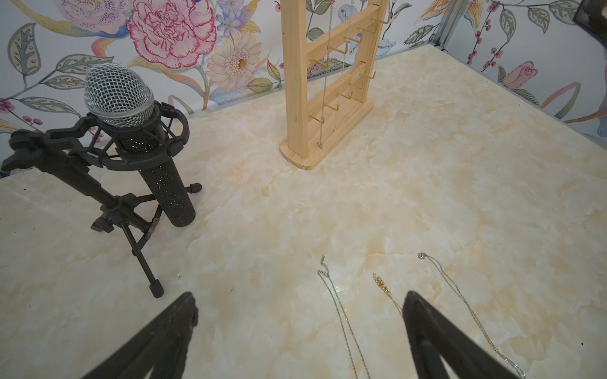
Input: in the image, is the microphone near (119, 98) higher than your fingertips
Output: Yes
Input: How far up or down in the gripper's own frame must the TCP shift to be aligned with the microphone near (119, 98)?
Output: Up: 6.7 centimetres
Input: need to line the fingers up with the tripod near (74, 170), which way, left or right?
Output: Left
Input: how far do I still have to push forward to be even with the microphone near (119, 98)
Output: Approximately 13.9 centimetres
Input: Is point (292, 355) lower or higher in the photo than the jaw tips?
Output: Lower
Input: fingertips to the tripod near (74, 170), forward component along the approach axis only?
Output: Approximately 14.0 centimetres
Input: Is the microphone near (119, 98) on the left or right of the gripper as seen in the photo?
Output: Left
